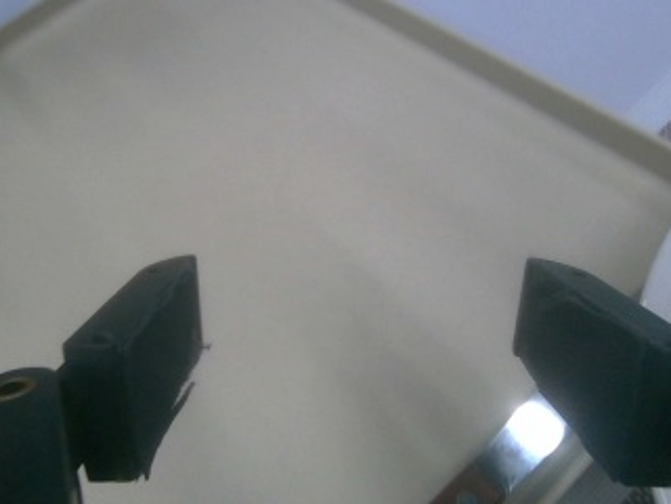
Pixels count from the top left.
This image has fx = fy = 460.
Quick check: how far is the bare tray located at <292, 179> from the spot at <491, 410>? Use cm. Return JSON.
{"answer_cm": 12.4}
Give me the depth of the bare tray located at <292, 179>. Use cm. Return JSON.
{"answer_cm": 20.7}
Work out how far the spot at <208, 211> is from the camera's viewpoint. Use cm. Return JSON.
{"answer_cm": 20.6}
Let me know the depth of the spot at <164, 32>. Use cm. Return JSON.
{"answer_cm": 26.8}
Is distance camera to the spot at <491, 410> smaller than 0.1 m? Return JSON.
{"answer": false}
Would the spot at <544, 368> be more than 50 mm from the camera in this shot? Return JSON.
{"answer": true}
